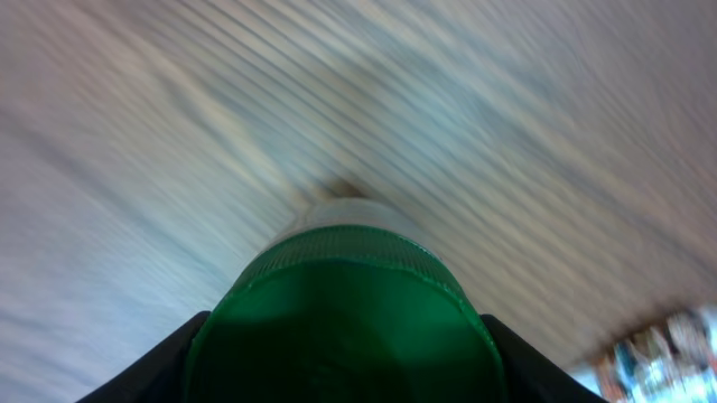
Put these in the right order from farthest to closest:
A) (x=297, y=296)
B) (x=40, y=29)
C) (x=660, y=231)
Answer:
(x=660, y=231) > (x=40, y=29) > (x=297, y=296)

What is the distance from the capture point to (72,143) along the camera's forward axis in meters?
0.19

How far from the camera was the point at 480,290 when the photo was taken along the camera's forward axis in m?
0.21

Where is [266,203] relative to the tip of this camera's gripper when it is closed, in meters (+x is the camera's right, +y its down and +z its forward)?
(-0.048, -0.033, 0.100)

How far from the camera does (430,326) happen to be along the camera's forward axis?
70 mm

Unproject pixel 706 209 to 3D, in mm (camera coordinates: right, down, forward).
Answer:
(193, 6, 199)

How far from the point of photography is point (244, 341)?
7.0 centimetres

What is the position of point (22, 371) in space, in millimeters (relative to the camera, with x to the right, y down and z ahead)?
(-196, 101, 213)

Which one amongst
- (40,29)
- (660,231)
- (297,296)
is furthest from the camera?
(660,231)

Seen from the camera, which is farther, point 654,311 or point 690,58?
point 654,311

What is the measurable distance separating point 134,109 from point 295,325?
0.554 feet

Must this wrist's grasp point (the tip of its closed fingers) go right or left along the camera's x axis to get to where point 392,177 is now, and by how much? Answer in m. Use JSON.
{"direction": "right", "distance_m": 0.020}

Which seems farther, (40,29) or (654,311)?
(654,311)

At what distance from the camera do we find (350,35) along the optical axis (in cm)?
18.0

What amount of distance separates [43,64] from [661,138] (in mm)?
321

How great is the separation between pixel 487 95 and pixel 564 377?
6.03 inches

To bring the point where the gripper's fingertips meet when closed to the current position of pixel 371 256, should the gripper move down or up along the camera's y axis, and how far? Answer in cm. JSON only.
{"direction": "up", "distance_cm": 2.4}

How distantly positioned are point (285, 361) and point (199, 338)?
0.66 inches

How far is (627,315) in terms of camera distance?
0.21 m

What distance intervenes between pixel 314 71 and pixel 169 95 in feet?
0.24

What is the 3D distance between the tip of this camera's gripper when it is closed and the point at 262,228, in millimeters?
116

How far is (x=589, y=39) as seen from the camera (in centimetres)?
18.1

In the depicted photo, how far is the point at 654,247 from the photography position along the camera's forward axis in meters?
0.20

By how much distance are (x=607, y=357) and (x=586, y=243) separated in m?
0.07

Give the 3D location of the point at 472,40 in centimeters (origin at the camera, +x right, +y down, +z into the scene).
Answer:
(5.8, -7.9, 18.1)

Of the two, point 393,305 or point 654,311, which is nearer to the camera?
point 393,305

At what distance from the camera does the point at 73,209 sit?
0.20m
